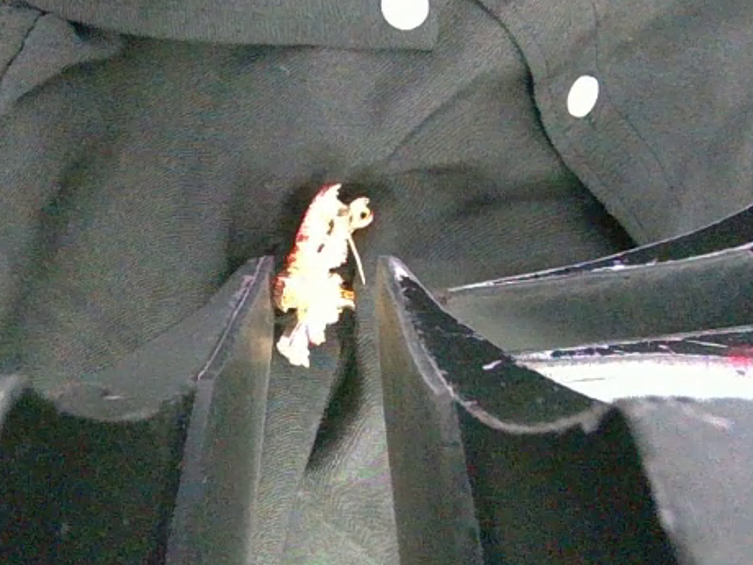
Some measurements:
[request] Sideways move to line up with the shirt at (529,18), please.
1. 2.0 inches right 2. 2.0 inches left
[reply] 1
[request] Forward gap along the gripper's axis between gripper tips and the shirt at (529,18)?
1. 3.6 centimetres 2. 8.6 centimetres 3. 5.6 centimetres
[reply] 3
